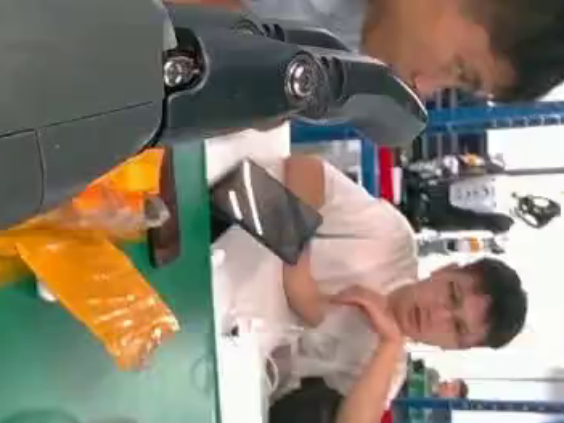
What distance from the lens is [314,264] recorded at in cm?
141.5

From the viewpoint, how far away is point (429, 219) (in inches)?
171.49

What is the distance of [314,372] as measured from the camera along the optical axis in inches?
58.24

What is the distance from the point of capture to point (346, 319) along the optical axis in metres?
1.445

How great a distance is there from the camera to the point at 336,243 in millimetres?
1433
